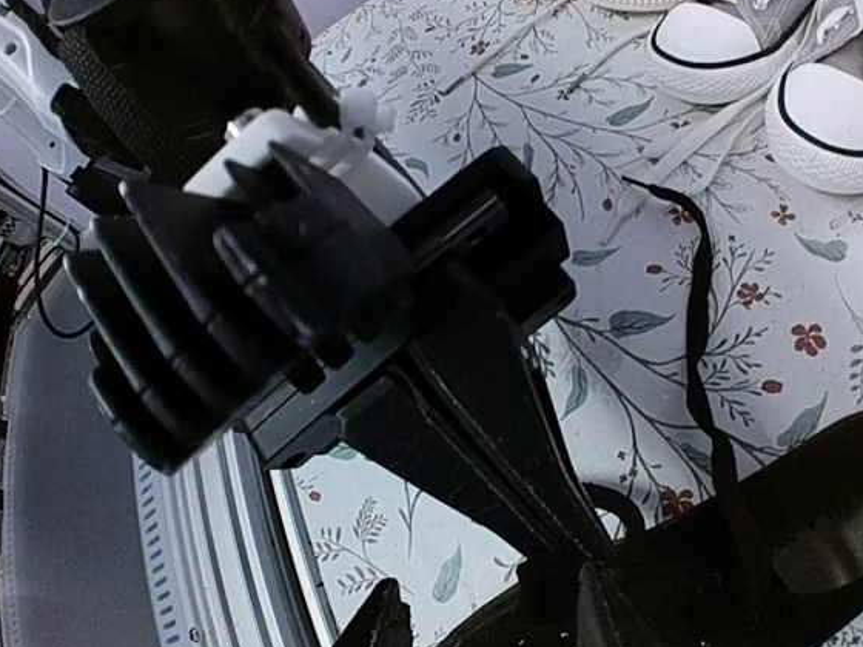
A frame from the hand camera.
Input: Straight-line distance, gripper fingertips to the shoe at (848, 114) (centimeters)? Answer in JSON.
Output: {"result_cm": 25.0}
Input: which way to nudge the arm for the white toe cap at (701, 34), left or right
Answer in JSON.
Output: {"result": "right"}
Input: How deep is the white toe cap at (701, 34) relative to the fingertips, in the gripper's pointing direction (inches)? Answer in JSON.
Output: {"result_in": 9.2}
